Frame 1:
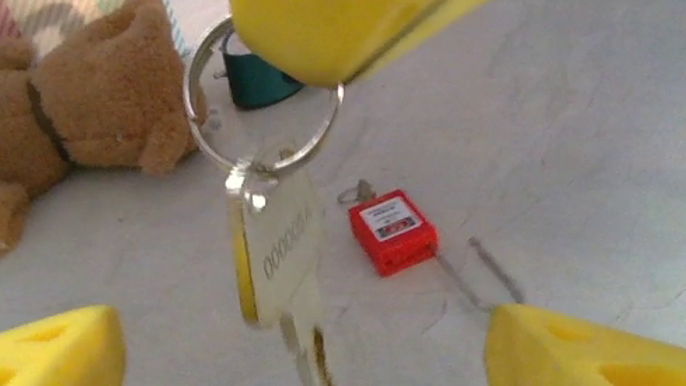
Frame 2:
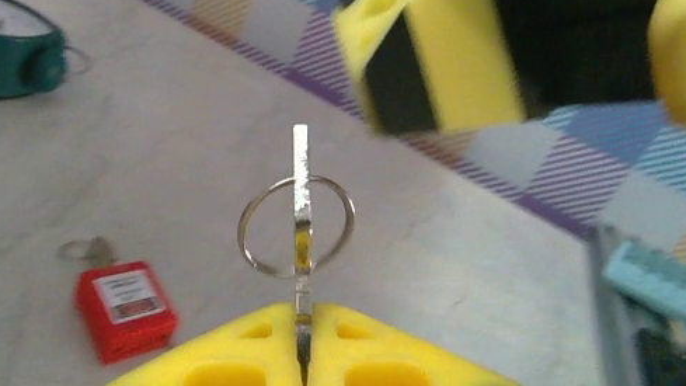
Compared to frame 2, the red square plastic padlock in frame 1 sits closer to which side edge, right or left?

Right

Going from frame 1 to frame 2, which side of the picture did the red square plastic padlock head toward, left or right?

Left

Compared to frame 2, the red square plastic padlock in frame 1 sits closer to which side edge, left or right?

Right

